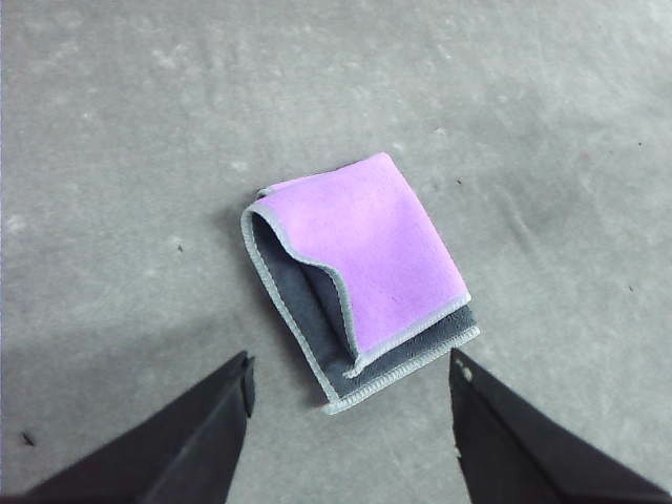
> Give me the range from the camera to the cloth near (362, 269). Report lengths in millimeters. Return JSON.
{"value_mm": 281}
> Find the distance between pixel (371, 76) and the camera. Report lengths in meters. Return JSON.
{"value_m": 0.393}
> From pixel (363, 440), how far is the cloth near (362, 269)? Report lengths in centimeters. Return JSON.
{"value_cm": 9.6}
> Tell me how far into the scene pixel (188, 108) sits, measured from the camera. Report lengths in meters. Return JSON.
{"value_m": 0.315}
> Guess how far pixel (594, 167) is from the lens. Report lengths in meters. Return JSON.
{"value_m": 0.453}
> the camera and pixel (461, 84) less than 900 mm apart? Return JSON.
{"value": true}
